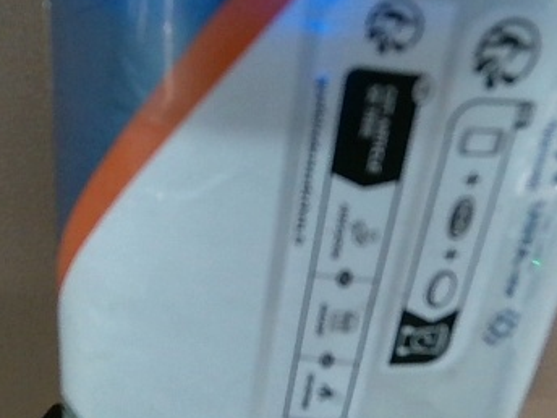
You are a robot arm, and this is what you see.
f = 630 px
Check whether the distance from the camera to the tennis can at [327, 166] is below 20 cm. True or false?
true
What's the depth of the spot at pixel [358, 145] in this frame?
Depth: 6.5 cm.
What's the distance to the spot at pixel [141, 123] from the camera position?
6.8 cm or so.
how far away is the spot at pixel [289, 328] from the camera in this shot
That's 7.4 cm.
